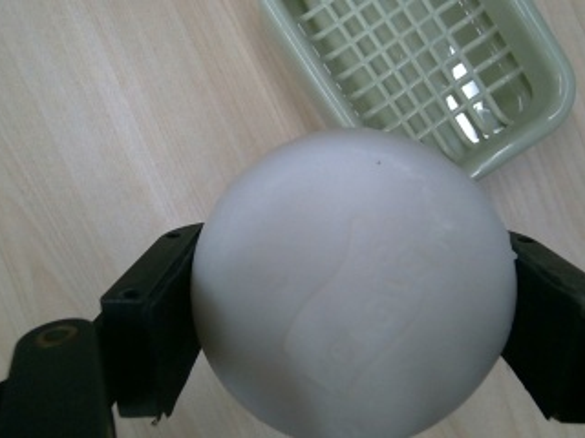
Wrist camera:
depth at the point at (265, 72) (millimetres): 185
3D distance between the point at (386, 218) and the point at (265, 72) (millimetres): 139
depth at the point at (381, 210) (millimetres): 67
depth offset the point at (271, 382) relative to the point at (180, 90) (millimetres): -116
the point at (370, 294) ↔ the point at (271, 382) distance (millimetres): 25
